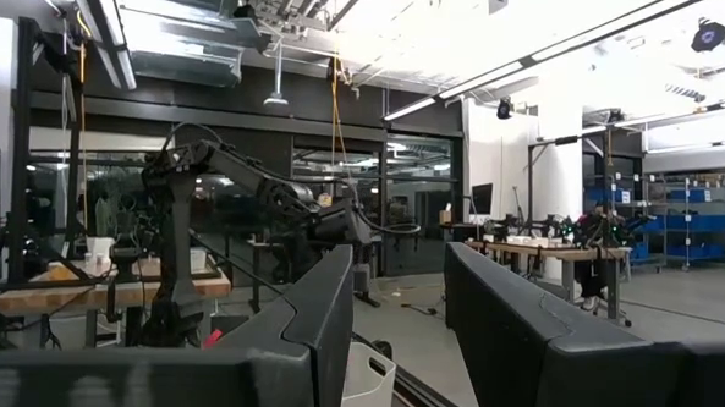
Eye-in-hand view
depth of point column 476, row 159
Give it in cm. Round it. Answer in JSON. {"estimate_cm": 541}
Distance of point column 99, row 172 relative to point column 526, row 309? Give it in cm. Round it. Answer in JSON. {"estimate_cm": 492}
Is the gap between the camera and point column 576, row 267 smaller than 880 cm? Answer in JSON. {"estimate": true}
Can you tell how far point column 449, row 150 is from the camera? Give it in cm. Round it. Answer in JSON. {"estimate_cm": 583}
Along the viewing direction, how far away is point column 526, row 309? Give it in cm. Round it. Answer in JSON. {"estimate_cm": 7}
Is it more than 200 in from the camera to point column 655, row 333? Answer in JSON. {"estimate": false}
